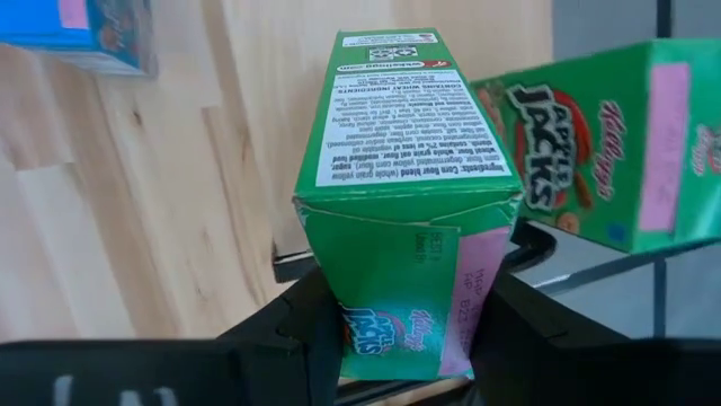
> I want to know how far the spot at pixel (443,78) is from the camera. (Unit: cm)
9.8
> If I'm looking through this camera, how far away is the spot at pixel (374,25)? (Unit: cm)
20.3
> depth check: the spot at pixel (223,249) vs the spot at pixel (340,344), which is farther
spot at pixel (223,249)
> Where along the depth axis is the spot at pixel (392,306), counting from the camera? (Unit: cm)
7.9
> In this image, is the spot at pixel (558,175) over 30 cm away from the camera? (Y/N)
N
> Tell me the distance between the camera and the spot at pixel (214,296). (Unit: cm)
36.3
> Based on this photo, what's the distance between the spot at pixel (340,344) and the spot at pixel (558,175)? (Unit: cm)
12.1
